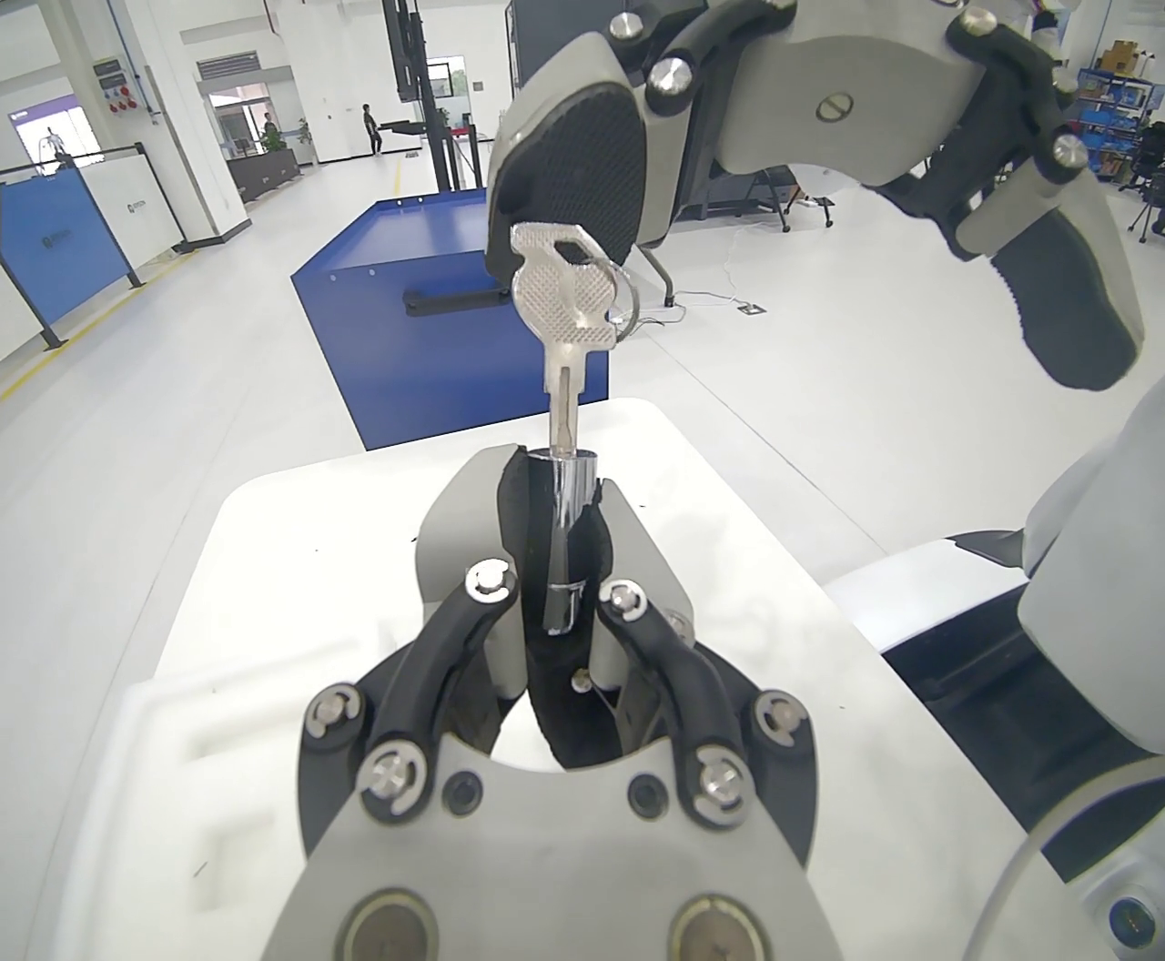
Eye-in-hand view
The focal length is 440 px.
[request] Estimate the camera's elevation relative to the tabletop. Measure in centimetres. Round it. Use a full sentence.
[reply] The camera is 34 centimetres above the tabletop.
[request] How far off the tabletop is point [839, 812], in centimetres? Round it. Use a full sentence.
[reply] Relative to the tabletop, the height of point [839, 812] is 0 centimetres.
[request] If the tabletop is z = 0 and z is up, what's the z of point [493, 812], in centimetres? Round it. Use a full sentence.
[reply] Point [493, 812] is 27 centimetres above the tabletop.
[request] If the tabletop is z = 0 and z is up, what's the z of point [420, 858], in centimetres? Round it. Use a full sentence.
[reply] Measured up from the tabletop, point [420, 858] is at 27 centimetres.
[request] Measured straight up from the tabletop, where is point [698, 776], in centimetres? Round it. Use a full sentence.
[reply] Point [698, 776] is 27 centimetres above the tabletop.
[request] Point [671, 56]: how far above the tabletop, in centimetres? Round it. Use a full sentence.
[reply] Relative to the tabletop, the height of point [671, 56] is 35 centimetres.
